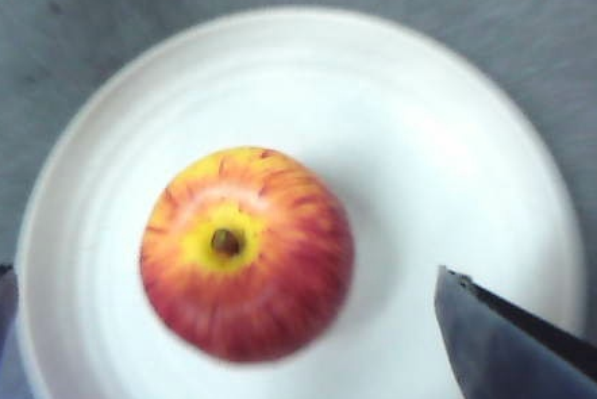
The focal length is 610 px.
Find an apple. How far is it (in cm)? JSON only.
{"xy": [246, 249], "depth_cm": 17.8}
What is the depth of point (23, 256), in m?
0.233
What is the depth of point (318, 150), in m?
0.257
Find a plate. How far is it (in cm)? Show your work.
Pixel: (446, 153)
Edge pixels: (18, 249), (582, 249)
Size in pixels = 582 − 18 = 564 px
True size ≈ 21.6 cm
Depth = focal length × true size / size in pixels = 610 × 21.6 / 564 = 23.4 cm
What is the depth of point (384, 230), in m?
0.242
